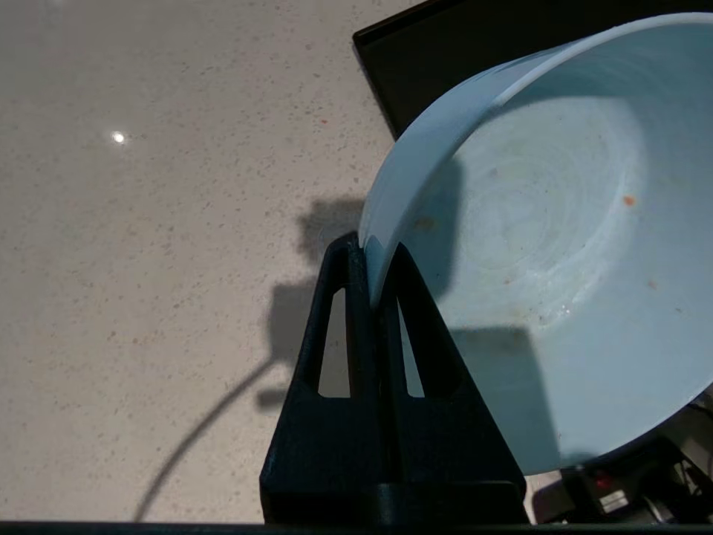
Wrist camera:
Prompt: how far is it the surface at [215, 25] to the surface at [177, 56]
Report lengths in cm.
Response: around 3.6 centimetres

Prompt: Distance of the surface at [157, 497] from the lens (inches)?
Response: around 12.6 inches

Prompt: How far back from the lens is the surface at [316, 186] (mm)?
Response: around 336 millimetres

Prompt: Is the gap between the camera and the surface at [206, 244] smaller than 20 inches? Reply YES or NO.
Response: YES

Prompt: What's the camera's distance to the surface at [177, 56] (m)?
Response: around 0.353 metres

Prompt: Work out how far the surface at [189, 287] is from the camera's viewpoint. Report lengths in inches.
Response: around 13.1 inches

